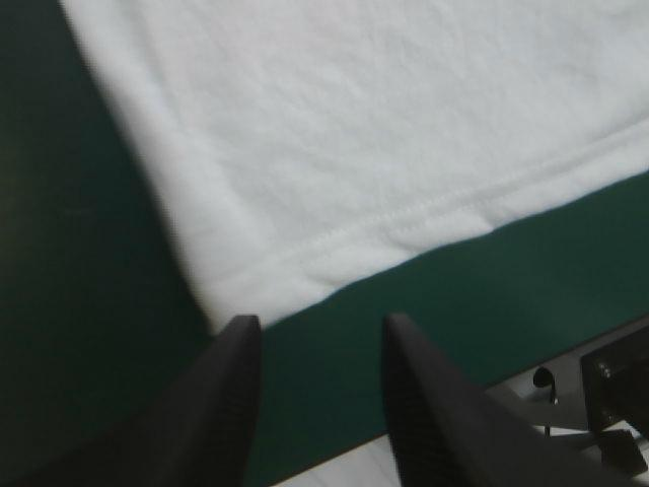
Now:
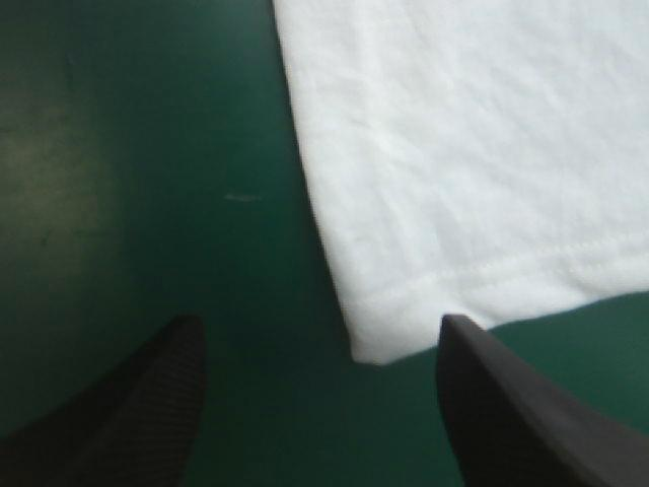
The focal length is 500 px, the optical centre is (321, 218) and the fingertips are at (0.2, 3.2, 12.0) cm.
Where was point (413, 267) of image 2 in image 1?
[254, 251]
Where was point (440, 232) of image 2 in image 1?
[273, 218]
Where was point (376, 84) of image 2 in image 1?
[187, 95]
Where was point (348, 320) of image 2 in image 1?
[201, 305]
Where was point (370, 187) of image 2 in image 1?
[201, 186]
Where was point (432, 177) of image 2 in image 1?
[257, 170]
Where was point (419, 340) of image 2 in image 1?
[268, 315]
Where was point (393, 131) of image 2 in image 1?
[212, 134]
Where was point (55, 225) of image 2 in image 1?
out of view
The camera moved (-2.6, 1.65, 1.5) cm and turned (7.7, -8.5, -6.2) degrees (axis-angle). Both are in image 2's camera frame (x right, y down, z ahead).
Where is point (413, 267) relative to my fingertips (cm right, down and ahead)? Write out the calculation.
Same point in image 1: (254, 251)
Lens distortion: small
Without the rotation = (254, 251) rotated by (-7.7, 8.5, 6.2) degrees = (321, 315)
Disparity in x = 321 - 413 = -92 px
Pixels from centre = 321 - 321 = 0 px
Depth = (focal length * move right - pixels from centre * move ahead) / disparity = (500 * (-2.6) - 0 * 1.5) / (-92) = (-1300 - 0) / (-92) = -1300 / (-92) = 14.1 cm
Right of the camera = (x - centre x) * depth / focal length = (413 - 321) * 14.1 / 500 = 2.6 cm
Down from the camera = (y - centre y) * depth / focal length = (267 - 218) * 14.1 / 500 = 1.4 cm
Offset = (right, down, depth) - fingertips = (2.6, 1.4, 14.1) - (0.2, 3.2, 12.0) = (2.4, -1.8, 2.1) cm
Between the fingers? no
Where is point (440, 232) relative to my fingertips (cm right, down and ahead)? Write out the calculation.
Same point in image 1: (273, 218)
Lens distortion: small
Without the rotation = (273, 218) rotated by (-7.7, 8.5, 6.2) degrees = (344, 284)
Disparity in x = 344 - 440 = -96 px
Pixels from centre = 344 - 321 = 23 px
Depth = (focal length * move right - pixels from centre * move ahead) / disparity = (500 * (-2.6) - 23 * 1.5) / (-96) = (-1300 - 34.5) / (-96) = -1334.5 / (-96) = 13.9 cm
Right of the camera = (x - centre x) * depth / focal length = (440 - 321) * 13.9 / 500 = 3.3 cm
Down from the camera = (y - centre y) * depth / focal length = (232 - 218) * 13.9 / 500 = 0.4 cm
Offset = (right, down, depth) - fingertips = (3.3, 0.4, 13.9) - (0.2, 3.2, 12.0) = (3.1, -2.8, 1.9) cm
Between the fingers? no
